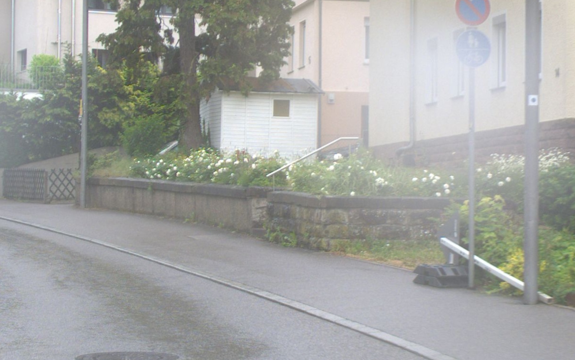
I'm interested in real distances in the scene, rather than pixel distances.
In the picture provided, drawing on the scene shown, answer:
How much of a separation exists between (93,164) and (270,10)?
20.6 ft

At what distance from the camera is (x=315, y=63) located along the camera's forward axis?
5060cm

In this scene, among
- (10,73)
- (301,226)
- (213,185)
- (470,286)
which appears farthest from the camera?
(10,73)

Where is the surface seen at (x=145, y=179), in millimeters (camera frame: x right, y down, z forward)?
(-3399, -17, 39039)

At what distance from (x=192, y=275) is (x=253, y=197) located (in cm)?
753

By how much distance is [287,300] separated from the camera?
695 inches

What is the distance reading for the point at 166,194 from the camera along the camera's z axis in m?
35.7

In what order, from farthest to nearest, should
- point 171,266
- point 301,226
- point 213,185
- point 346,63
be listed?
1. point 346,63
2. point 213,185
3. point 301,226
4. point 171,266

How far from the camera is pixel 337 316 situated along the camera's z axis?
15.7 meters

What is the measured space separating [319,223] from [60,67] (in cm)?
3784

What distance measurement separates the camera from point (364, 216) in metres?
24.2

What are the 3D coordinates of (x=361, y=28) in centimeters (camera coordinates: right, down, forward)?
(220, -450, 4894)

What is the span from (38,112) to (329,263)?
95.4 ft

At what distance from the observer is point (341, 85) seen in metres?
48.7

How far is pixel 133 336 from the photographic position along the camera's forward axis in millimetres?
14083

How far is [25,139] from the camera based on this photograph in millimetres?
51493

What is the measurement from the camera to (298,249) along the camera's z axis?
2580 cm

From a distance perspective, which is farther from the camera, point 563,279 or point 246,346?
point 563,279

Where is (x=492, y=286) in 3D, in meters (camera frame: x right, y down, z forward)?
(2.26, 1.17, 18.09)

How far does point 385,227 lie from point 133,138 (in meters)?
28.0

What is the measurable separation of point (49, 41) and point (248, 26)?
26828 millimetres

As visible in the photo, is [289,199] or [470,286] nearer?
[470,286]

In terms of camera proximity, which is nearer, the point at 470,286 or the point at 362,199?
the point at 470,286
